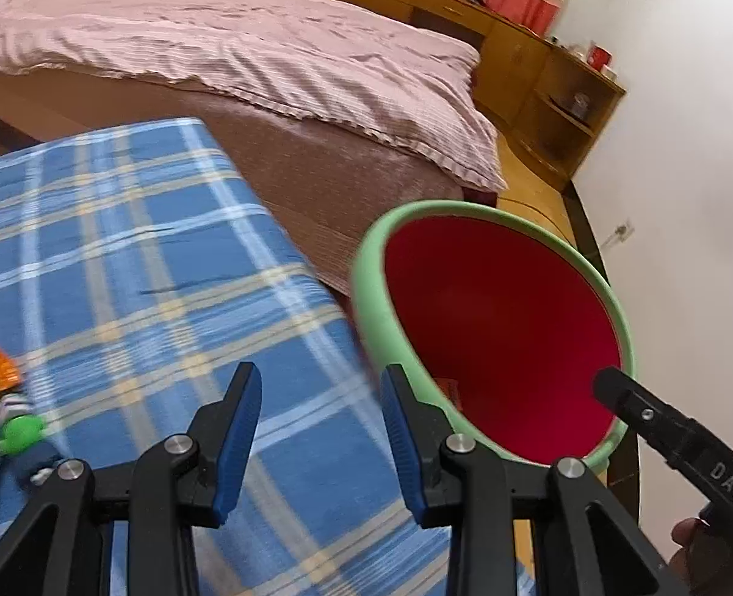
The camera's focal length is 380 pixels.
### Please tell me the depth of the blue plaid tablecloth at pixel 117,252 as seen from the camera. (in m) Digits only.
0.195

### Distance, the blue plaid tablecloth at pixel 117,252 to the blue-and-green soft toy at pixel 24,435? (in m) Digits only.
0.130

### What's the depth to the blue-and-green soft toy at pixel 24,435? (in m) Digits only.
0.102

